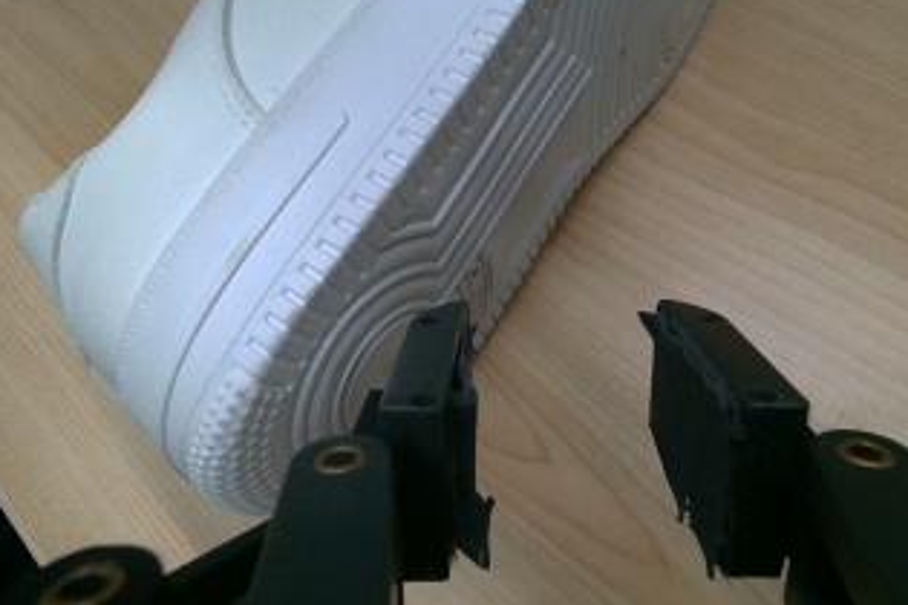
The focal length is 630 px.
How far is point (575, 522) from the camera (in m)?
0.167
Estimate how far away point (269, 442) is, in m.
0.120
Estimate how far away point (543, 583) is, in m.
0.162
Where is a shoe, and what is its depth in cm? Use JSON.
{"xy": [332, 174], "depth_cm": 11.8}
